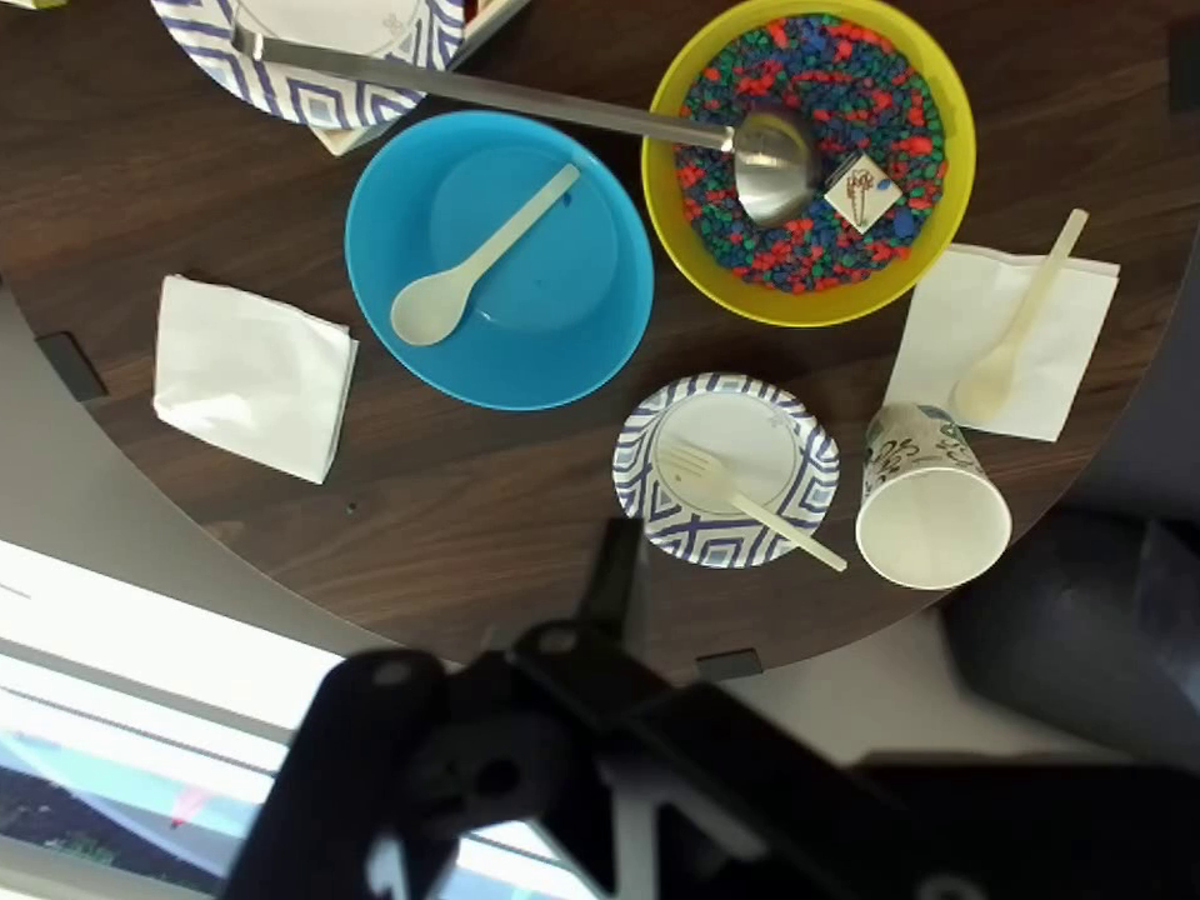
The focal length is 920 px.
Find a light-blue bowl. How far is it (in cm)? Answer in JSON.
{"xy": [541, 341], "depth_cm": 59.5}
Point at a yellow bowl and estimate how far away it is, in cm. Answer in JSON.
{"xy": [803, 310], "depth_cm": 53.3}
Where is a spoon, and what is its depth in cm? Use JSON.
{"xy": [430, 301], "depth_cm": 55.9}
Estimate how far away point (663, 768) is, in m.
0.087
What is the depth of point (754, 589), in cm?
70.6
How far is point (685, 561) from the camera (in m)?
0.698
